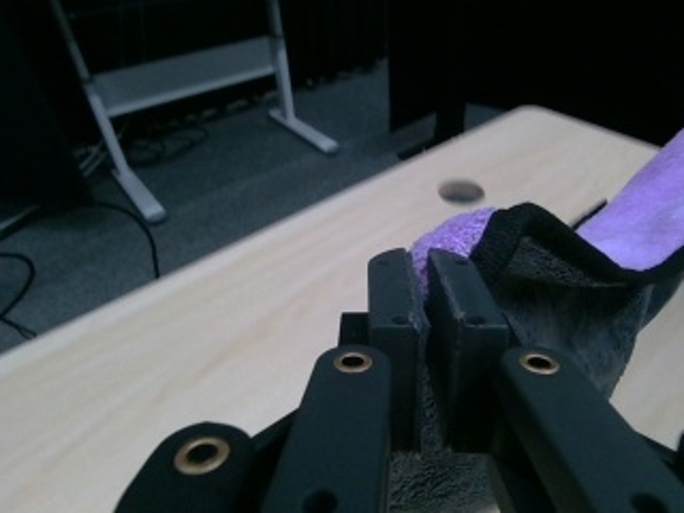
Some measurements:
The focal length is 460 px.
**Question:** Which of the point at column 588, row 140 and the point at column 375, row 334 is the camera farther from?
**Answer:** the point at column 588, row 140

**Question:** Quick one: depth of the point at column 84, row 375? Roughly is fine.
**Answer:** 13 in from the camera.

**Question:** Along the viewing direction, how far away is the point at column 140, row 396? Roughly is fine.
**Answer:** Depth: 13 in.

